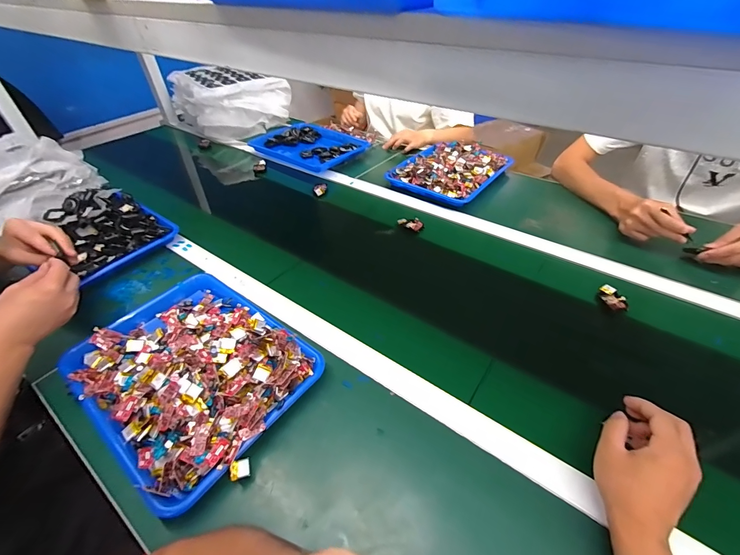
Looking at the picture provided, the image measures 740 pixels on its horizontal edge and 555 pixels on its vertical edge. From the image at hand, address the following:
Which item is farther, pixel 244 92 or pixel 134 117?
pixel 134 117

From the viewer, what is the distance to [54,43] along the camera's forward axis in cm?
110.4

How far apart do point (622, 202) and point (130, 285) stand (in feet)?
3.310

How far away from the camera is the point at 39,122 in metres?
1.031

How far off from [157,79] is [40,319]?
1030mm

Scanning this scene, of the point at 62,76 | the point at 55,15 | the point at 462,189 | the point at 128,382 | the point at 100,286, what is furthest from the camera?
the point at 62,76

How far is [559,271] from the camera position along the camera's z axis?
749 millimetres

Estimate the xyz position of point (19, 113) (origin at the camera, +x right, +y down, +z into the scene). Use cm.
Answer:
(-93.9, -43.9, 91.1)

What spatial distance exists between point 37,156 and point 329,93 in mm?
1851

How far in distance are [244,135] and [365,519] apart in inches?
44.99

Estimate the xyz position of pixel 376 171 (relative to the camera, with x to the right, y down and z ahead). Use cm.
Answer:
(2.0, -31.5, 101.3)

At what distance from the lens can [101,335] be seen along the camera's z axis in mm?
519

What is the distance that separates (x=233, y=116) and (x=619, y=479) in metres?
1.278

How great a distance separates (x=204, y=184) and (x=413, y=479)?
1356 mm

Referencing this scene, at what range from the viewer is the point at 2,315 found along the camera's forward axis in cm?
43.0

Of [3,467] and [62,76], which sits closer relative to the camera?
[3,467]

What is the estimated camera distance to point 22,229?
504 millimetres

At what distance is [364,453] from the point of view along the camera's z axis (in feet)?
1.398

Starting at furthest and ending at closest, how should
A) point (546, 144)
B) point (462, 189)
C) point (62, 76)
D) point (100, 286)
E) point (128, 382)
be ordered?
point (546, 144) > point (62, 76) > point (462, 189) > point (100, 286) > point (128, 382)

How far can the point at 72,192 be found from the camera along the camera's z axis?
78.0 cm

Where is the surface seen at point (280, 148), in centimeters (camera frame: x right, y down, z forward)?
(-27.7, -40.1, 105.7)

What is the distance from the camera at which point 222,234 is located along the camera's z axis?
1083 millimetres
